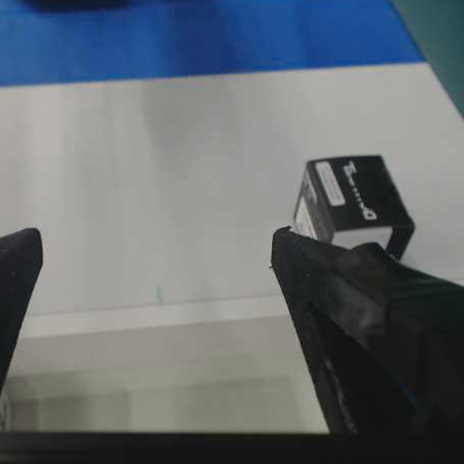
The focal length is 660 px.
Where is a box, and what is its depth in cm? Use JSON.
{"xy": [350, 205], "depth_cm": 37.4}
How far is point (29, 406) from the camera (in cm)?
43.6
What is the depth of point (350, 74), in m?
0.544
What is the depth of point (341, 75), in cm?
54.3
